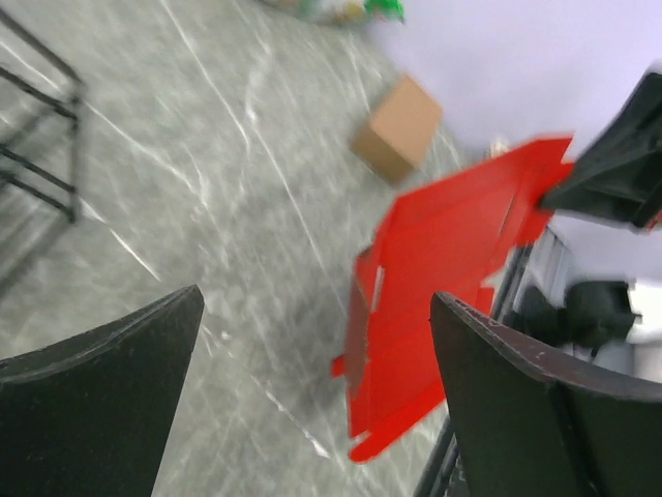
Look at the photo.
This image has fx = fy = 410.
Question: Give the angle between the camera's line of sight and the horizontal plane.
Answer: 49 deg

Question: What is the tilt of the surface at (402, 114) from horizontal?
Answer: 1 deg

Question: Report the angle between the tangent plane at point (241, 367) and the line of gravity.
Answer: 90 deg

